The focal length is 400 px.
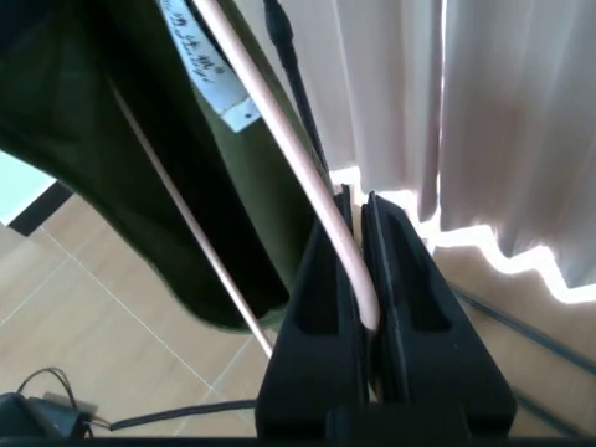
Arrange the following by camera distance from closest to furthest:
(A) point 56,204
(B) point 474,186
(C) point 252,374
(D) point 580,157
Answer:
(D) point 580,157 → (B) point 474,186 → (C) point 252,374 → (A) point 56,204

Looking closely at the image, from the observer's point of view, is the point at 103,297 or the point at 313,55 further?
the point at 103,297

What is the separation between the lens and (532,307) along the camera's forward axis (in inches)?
39.38

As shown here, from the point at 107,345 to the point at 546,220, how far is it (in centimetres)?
136.5

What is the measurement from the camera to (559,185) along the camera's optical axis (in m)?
0.753

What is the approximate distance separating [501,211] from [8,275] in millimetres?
1824

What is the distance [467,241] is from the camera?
3.646 feet

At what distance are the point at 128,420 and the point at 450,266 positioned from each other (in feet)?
3.465

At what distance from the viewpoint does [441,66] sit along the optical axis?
2.219ft

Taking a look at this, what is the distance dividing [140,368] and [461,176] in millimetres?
1113

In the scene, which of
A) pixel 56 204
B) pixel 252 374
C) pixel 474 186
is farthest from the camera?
pixel 56 204

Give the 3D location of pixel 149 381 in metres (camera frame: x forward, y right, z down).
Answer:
(1.282, -0.455, 0.490)

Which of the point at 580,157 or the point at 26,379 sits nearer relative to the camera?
the point at 580,157

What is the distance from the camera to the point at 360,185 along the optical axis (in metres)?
1.173

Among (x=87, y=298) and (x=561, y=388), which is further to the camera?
(x=87, y=298)

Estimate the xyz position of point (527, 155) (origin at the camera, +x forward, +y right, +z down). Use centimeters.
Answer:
(73.7, 43.7, -12.9)

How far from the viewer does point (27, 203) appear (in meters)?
1.760

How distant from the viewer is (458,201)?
97.5 centimetres

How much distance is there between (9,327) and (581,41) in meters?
1.896

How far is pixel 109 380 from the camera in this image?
4.359 ft

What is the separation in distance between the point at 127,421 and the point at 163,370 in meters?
0.171

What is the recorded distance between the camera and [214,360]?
1240mm

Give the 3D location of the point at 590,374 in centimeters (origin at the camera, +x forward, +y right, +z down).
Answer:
(89.2, 68.9, 35.6)
